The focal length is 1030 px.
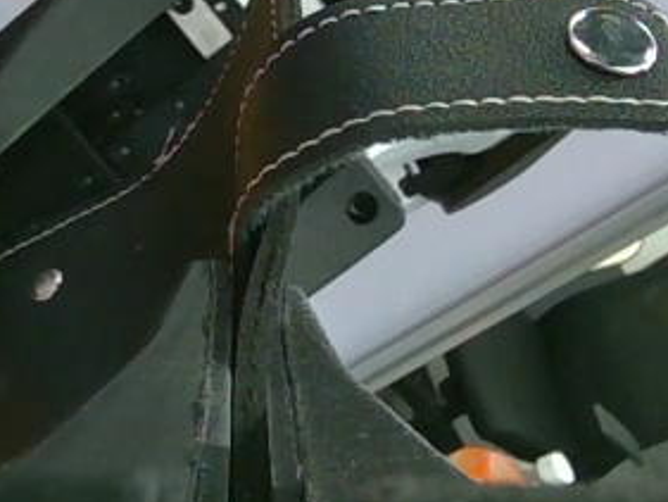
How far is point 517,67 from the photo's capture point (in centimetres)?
10.9

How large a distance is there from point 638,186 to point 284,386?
2.821 ft

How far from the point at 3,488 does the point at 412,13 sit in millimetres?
88

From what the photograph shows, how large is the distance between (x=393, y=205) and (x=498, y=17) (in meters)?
0.136

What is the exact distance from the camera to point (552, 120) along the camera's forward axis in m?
0.108

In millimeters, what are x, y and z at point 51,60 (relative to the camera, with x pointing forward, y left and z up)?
(215, 61, 41)

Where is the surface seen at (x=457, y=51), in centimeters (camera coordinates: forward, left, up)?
(11.0, -1.3, 2.2)

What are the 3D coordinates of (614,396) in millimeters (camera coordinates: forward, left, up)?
(2749, -715, -365)

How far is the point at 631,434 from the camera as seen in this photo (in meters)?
2.642

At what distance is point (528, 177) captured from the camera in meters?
0.924

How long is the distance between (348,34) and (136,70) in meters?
0.142

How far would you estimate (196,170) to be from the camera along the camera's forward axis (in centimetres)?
15.0

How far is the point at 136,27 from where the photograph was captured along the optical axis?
0.741ft

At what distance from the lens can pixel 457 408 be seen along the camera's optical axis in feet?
8.825

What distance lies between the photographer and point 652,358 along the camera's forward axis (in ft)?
9.150

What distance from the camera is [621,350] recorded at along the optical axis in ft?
9.360

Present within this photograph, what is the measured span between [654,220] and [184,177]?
820mm

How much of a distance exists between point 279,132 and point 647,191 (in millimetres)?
843
